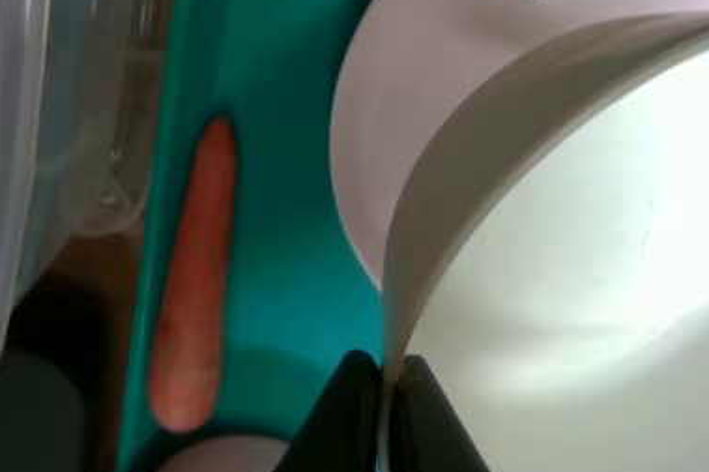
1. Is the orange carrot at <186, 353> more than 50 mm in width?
No.
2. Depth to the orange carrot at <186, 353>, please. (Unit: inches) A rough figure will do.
9
